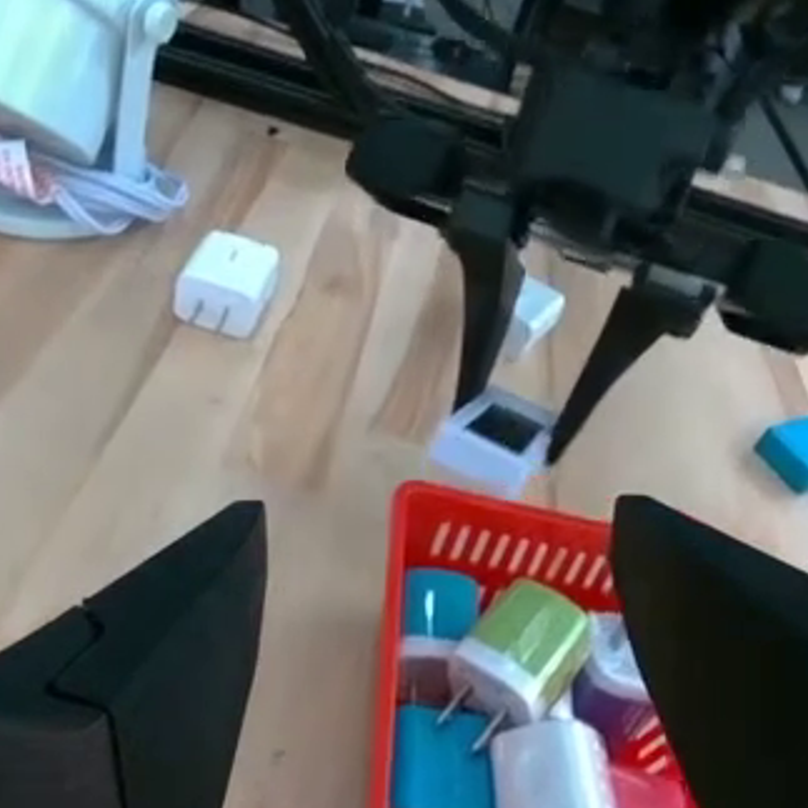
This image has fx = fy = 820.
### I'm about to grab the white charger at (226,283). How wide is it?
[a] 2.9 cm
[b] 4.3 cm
[b] 4.3 cm

